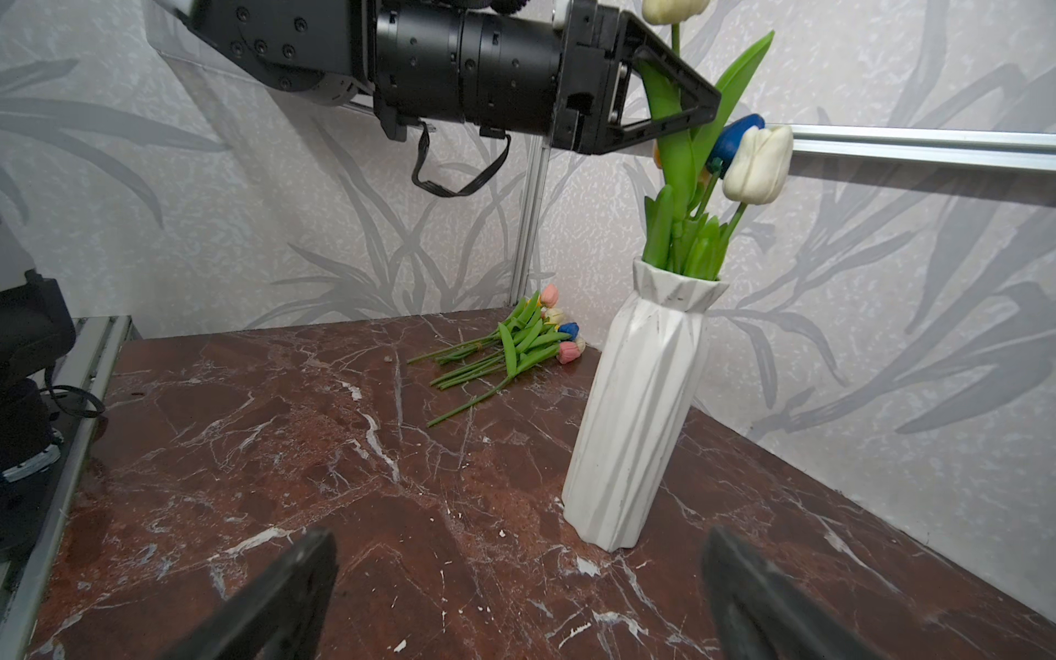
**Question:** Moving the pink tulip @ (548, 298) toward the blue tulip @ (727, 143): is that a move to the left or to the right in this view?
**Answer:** Right

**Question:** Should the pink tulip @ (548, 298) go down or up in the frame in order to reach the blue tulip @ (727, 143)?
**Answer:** Up

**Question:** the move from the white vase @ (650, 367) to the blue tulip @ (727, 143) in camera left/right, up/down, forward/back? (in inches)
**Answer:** 2 in right, 6 in up, 1 in back

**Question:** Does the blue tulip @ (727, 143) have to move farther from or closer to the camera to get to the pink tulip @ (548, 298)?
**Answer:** Farther

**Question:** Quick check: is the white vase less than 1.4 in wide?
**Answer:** No

